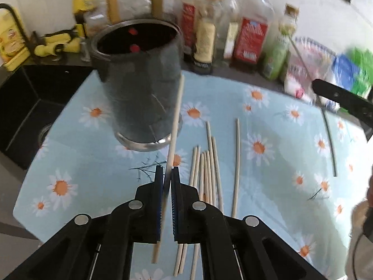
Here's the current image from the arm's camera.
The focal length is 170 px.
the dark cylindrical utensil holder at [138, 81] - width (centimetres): 8.9
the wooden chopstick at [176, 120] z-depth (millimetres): 152
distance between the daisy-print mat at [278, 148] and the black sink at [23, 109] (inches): 33.3
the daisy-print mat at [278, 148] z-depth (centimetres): 26.9
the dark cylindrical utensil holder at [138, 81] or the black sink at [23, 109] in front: dark cylindrical utensil holder
